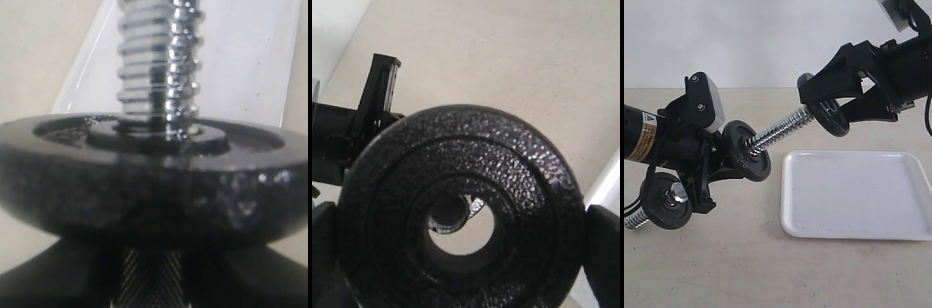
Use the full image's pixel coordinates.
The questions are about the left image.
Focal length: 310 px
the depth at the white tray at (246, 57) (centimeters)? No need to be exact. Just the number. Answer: 29
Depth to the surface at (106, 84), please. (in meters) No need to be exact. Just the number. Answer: 0.31
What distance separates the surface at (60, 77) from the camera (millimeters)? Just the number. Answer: 334
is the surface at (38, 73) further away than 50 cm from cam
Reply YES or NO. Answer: NO
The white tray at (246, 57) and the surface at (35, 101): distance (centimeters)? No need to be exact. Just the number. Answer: 21
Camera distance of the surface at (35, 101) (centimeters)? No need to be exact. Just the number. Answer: 32
